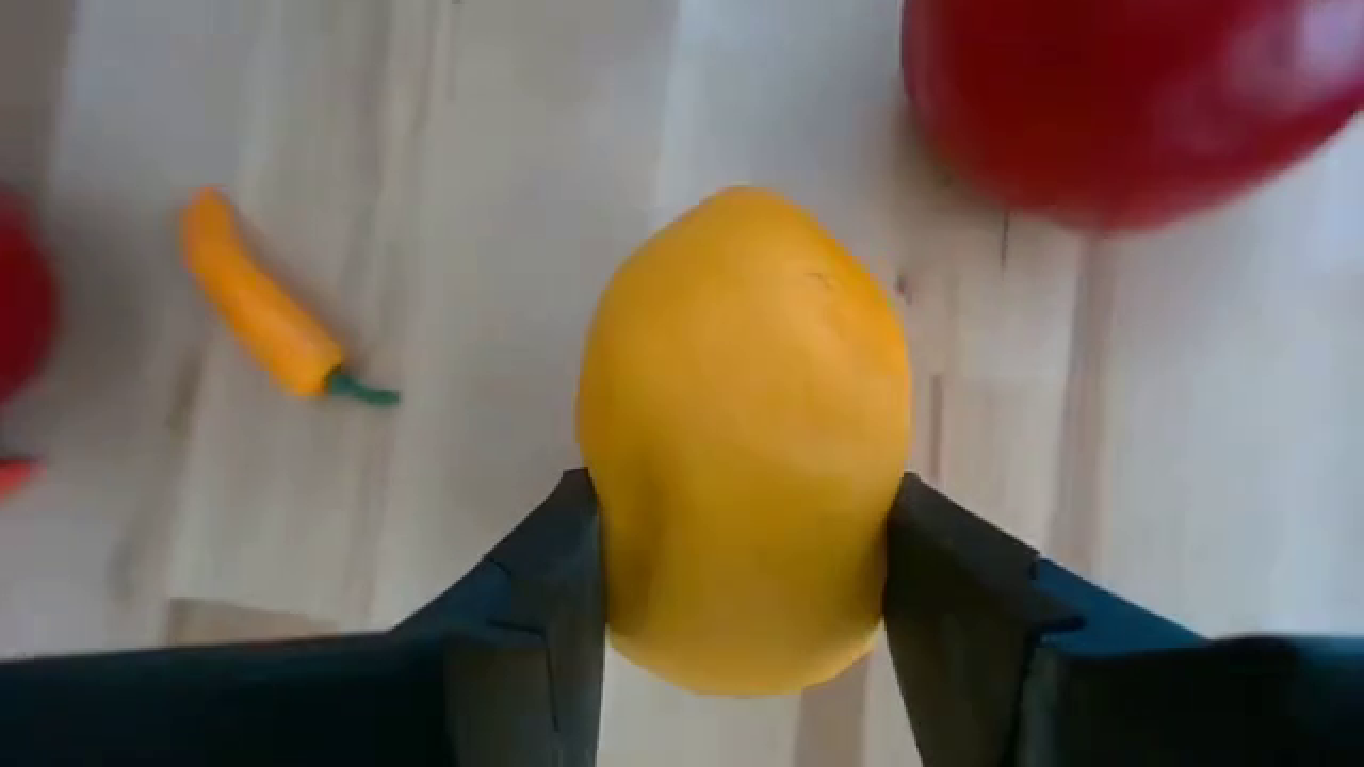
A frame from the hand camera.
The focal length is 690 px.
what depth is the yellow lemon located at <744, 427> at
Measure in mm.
87 mm.
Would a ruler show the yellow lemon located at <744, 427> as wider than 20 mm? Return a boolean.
True
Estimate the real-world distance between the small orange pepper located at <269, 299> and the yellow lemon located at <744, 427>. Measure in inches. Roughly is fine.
4 in.
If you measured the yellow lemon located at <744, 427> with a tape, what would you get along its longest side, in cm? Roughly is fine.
7 cm.
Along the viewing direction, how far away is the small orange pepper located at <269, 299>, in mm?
137 mm.
